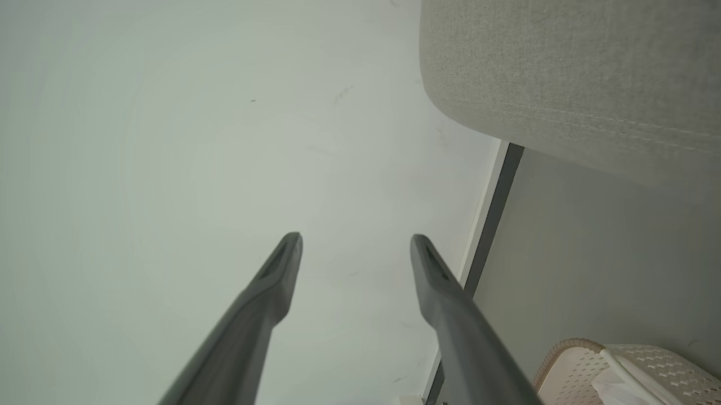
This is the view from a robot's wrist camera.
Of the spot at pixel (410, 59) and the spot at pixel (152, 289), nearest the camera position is the spot at pixel (410, 59).
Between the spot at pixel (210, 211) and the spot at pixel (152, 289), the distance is 10.9 inches.
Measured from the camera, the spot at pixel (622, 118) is 5.5 inches away.
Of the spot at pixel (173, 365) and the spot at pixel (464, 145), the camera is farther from the spot at pixel (173, 365).
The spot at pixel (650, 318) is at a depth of 14.8 inches.
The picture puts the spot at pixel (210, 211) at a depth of 23.9 inches.
